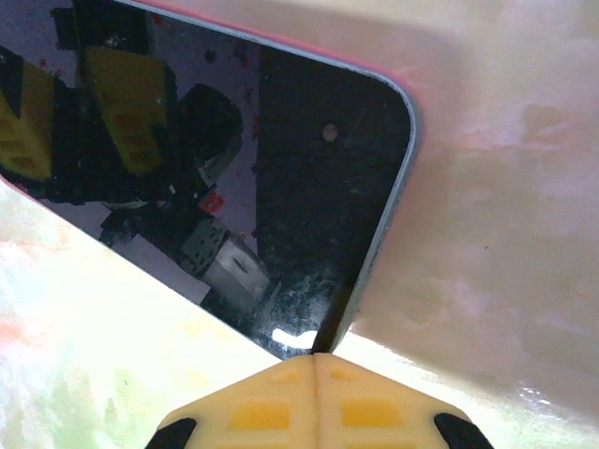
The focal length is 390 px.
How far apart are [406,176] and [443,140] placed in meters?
0.011

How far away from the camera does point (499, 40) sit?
3.11 inches

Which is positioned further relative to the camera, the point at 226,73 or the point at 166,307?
the point at 166,307

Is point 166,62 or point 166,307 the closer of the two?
point 166,62

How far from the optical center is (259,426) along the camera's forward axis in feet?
0.240

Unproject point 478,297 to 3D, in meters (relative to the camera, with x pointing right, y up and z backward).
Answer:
(0.042, -0.017, -0.091)

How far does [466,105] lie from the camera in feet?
0.276

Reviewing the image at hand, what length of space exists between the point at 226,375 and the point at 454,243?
88 millimetres

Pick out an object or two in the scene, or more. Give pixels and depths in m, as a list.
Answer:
- phone (235, 162): 0.107 m

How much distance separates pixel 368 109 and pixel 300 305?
0.055m

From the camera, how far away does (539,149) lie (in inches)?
3.13

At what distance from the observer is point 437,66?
8.5 centimetres

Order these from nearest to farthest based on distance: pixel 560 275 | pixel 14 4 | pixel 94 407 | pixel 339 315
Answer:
pixel 560 275 < pixel 339 315 < pixel 14 4 < pixel 94 407

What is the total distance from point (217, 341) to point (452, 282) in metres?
0.079

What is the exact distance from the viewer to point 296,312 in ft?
0.357

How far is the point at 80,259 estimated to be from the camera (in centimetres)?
15.5

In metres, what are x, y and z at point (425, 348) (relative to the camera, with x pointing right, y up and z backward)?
(0.032, -0.032, -0.099)

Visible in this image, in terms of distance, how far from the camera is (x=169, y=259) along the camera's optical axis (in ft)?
0.417
